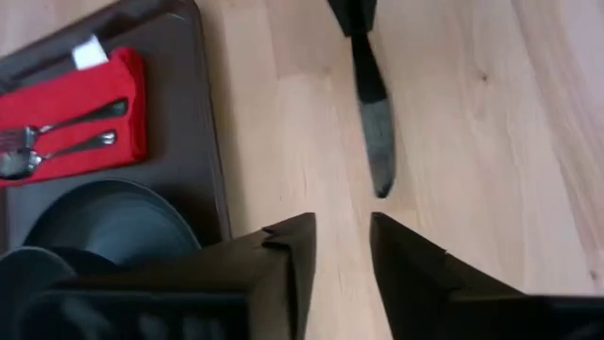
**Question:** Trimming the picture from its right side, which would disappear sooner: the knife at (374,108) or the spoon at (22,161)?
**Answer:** The knife

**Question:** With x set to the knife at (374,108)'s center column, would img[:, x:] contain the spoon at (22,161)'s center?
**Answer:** No

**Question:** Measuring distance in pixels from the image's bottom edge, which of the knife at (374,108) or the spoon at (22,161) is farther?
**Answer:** The knife

